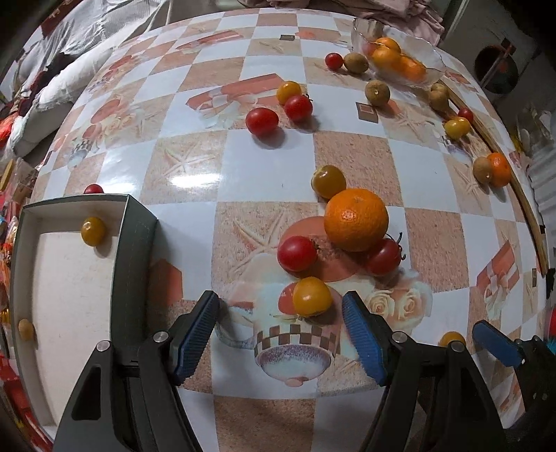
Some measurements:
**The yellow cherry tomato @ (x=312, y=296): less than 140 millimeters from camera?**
Yes.

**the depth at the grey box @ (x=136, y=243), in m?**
Along the camera's viewing axis, the grey box @ (x=136, y=243) is 0.107 meters out.

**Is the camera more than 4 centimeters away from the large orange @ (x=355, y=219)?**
Yes.

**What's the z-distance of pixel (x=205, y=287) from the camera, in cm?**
In this image, the depth of pixel (x=205, y=287) is roughly 12.3 centimeters.

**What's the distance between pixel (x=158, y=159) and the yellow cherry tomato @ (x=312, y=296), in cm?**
The distance of pixel (x=158, y=159) from the yellow cherry tomato @ (x=312, y=296) is about 15.2 centimeters.

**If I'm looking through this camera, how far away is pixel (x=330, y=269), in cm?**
The z-distance from the camera to pixel (x=330, y=269) is 12.6 centimeters.

